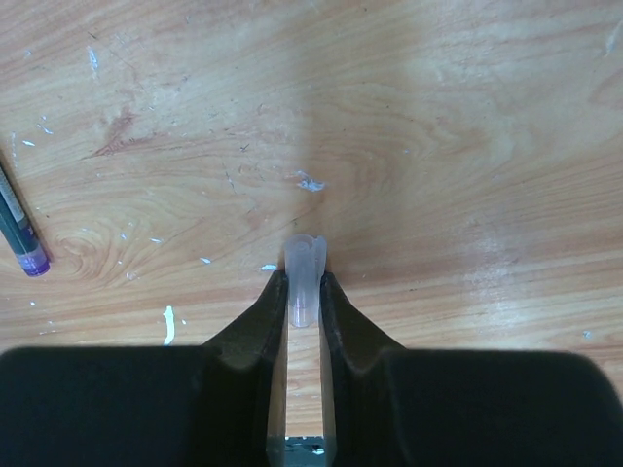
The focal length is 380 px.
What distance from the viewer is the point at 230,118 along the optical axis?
116 millimetres

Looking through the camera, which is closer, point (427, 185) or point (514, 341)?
point (427, 185)

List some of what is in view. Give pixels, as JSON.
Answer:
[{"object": "clear pen cap", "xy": [305, 261]}]

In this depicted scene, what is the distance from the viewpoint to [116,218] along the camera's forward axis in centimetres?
14.8

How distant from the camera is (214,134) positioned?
0.393 ft

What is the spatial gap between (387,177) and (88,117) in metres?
0.099

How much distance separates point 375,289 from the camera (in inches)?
5.89

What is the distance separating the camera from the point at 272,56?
0.103 metres

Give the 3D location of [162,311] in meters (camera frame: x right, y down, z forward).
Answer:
(-0.070, 0.038, 0.179)

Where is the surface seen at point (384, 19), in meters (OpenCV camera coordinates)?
(0.019, -0.053, 0.094)

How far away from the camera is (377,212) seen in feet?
0.420

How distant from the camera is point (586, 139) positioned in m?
0.104

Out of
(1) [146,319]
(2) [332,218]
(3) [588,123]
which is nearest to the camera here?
(3) [588,123]

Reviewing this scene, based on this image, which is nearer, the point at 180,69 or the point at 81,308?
the point at 180,69

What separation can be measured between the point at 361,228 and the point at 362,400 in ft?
0.290

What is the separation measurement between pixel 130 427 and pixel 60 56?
12.2 cm

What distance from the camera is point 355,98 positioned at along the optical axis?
107mm

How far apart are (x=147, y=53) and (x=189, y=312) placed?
113mm
